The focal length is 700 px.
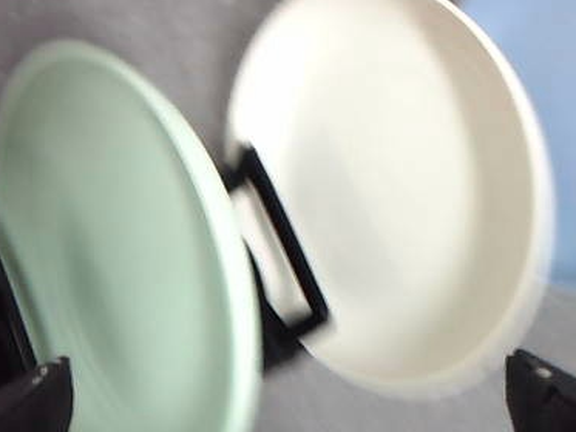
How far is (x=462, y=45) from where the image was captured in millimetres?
298

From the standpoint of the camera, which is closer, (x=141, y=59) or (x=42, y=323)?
(x=42, y=323)

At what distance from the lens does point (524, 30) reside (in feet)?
1.385

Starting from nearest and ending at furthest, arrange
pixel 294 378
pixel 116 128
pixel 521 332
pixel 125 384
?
pixel 116 128
pixel 125 384
pixel 294 378
pixel 521 332

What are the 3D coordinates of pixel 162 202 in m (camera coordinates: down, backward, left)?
(-0.005, -0.278, 0.050)

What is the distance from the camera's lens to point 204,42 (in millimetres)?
482

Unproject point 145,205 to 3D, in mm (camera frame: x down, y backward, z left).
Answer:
(-4, -286, 58)

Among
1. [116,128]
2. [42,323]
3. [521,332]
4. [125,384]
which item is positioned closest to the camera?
[116,128]

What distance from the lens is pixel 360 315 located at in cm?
37.7

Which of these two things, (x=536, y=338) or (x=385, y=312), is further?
(x=536, y=338)

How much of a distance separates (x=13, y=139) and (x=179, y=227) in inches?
4.97

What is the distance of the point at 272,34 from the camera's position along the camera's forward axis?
367 mm

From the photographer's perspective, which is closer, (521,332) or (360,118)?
(360,118)

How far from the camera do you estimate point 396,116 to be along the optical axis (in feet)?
1.116

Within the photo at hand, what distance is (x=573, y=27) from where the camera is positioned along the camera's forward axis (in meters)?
0.408

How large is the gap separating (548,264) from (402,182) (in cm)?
13.7

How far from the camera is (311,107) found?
1.240 feet

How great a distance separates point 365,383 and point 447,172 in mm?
120

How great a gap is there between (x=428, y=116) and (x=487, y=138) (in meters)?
0.035

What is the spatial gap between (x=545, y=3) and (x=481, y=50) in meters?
0.151

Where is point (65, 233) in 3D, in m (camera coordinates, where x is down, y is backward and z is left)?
(0.008, -0.332, 0.105)

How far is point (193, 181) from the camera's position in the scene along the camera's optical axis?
0.846 feet

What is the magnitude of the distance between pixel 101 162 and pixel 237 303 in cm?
9.6
